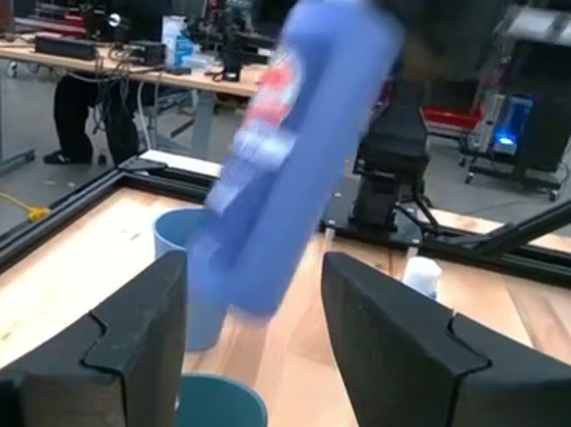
### If a function returns true when its first argument is farther from the camera, does `check(the big blue bottle seen at (306,122), the blue cup seen at (179,222))` return true?
no

### Which horizontal direction in the image must a gripper holding the blue cup seen at (179,222) go to deliver it to the big blue bottle seen at (306,122), right or left?
right

### If the blue cup seen at (179,222) were perfectly sharp in this shot, would any blur on the big blue bottle seen at (306,122) come from it being in front of the focus or behind the focus?
in front of the focus

### Turn the picture upside down. Is the big blue bottle seen at (306,122) now to the left or right of the blue cup seen at (179,222)?
left

